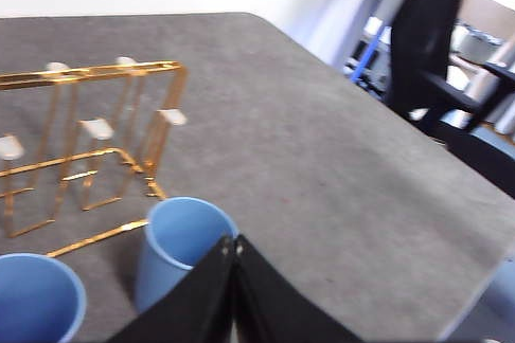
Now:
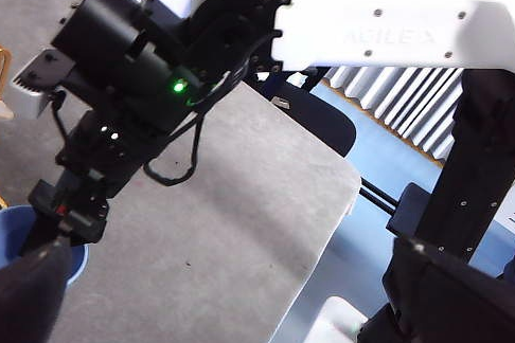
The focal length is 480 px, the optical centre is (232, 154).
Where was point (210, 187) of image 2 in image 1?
[355, 211]
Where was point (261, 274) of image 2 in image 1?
[407, 303]
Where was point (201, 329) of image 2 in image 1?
out of view
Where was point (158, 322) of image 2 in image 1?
hidden
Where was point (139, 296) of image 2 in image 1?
hidden
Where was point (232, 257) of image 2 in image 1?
[376, 281]
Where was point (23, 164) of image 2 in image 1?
[187, 173]
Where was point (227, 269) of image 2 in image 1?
[370, 292]
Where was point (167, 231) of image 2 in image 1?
[311, 246]
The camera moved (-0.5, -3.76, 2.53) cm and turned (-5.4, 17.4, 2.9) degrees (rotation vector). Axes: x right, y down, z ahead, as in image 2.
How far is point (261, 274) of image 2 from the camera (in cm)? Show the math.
Match in image 1: (407, 303)
Lens distortion: small
With the camera's turn undone = (407, 303) rotated by (5.4, -17.4, -2.9) degrees = (257, 242)
Disparity in y = 242 − 274 = -32 px
Pixels from centre = 242 − 154 = 88 px
Depth = (focal length × move down − pixels from centre × move ahead) / disparity = (480 × (-3.76) − 88 × 2.53) / (-32) = (-1804.8 − 222.64) / (-32) = -2027.44 / (-32) = 63.4 cm
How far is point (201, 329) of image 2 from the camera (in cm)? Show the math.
Match in image 1: out of view, so can't triangulate
Depth by eye ≈ 51.4 cm
